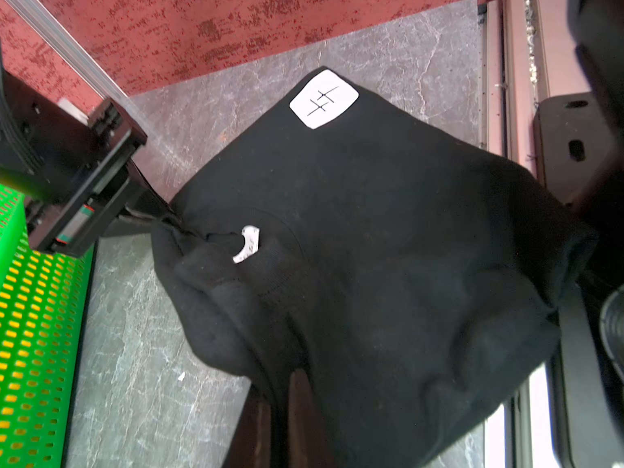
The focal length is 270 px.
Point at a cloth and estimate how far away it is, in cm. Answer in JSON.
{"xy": [416, 264], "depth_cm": 16.4}
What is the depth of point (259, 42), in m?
0.449
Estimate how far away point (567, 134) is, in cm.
16.4
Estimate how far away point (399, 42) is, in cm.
28.7
